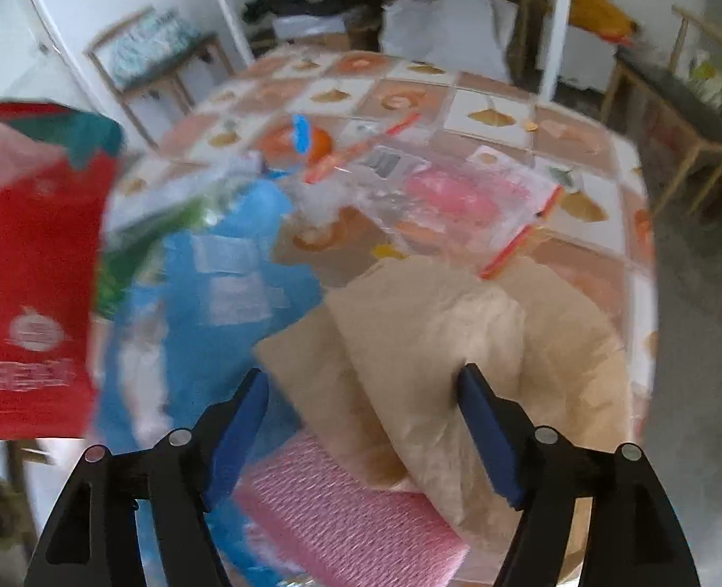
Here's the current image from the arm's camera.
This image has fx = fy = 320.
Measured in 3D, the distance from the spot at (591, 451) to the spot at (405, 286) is 9.3 cm.
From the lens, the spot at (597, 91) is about 103.3 cm away.
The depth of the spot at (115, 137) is 10.0 cm.
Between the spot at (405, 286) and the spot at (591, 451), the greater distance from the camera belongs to the spot at (405, 286).
